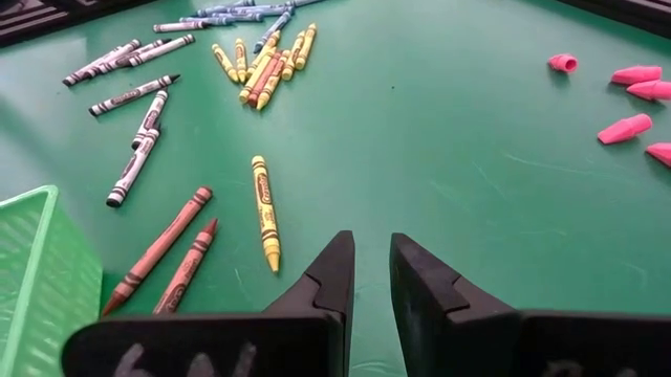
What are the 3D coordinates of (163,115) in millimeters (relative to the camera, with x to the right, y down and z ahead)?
(-168, -74, 323)

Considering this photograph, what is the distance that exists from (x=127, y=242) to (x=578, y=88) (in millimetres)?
343

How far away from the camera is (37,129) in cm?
34.5

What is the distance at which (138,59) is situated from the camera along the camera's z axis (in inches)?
16.01

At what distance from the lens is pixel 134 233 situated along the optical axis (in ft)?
0.748

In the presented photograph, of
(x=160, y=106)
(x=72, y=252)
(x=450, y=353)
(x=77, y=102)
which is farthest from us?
(x=77, y=102)

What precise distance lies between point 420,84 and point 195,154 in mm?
197

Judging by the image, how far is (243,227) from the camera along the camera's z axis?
0.218 meters

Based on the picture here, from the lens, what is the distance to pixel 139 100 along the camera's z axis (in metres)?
0.350

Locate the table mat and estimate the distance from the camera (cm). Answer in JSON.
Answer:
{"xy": [461, 157], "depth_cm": 23.2}

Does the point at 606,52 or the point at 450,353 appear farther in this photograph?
the point at 606,52

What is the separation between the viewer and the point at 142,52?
1.363 feet

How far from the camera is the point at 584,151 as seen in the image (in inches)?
8.66

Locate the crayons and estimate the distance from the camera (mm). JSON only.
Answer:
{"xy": [263, 207], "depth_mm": 217}

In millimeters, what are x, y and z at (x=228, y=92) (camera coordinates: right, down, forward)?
(-110, -98, 333)

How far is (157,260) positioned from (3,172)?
0.217 metres

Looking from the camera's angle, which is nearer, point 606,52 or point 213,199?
point 213,199

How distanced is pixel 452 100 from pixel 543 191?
107mm

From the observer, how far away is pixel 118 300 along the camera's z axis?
0.190 meters
